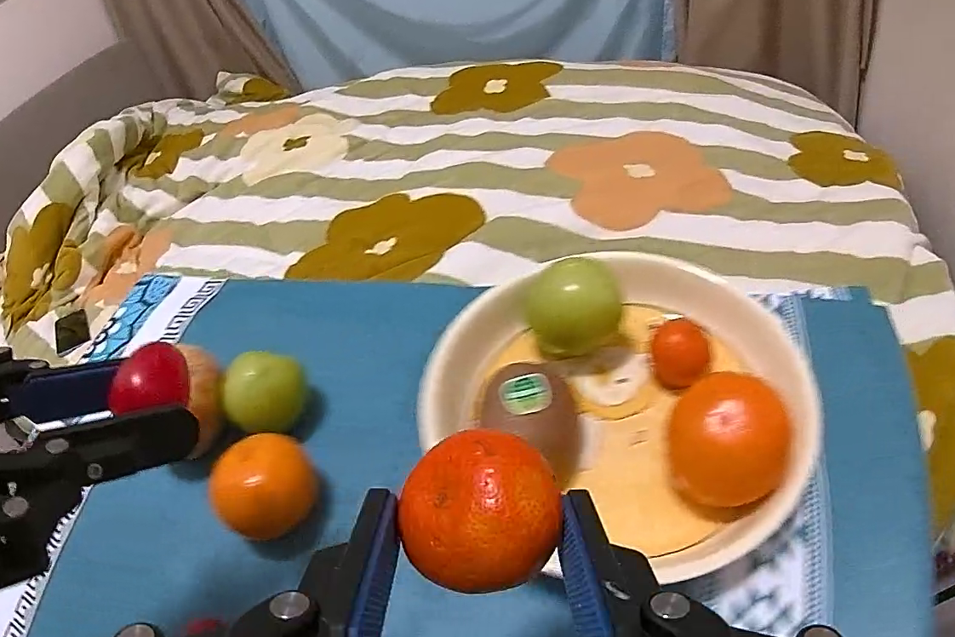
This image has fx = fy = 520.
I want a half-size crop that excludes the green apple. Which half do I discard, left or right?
left
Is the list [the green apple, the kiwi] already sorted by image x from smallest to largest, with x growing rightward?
yes
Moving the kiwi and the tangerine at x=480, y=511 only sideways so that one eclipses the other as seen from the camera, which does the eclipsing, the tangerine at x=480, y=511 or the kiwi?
the tangerine
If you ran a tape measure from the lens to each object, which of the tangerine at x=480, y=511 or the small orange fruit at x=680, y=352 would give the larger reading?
the small orange fruit
